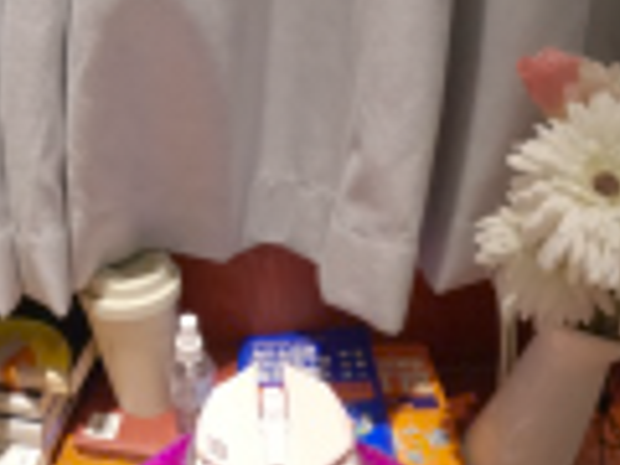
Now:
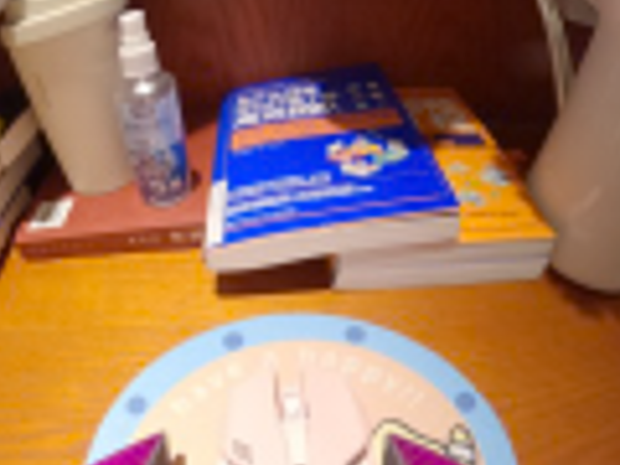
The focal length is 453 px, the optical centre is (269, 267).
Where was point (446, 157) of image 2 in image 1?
[404, 420]
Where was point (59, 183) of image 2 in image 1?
[108, 398]
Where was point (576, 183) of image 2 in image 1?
[493, 452]
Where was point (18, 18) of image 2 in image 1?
[98, 295]
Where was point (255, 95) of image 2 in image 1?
[267, 347]
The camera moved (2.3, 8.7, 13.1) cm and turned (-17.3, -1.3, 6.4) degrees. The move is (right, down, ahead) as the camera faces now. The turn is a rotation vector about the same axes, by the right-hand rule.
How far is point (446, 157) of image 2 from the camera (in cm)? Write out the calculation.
Same point in image 1: (404, 420)
Lens distortion: too large to triangulate
Depth ≈ 30.9 cm
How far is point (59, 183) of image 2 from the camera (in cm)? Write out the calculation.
Same point in image 1: (108, 398)
Lens distortion: too large to triangulate
Depth ≈ 34.6 cm
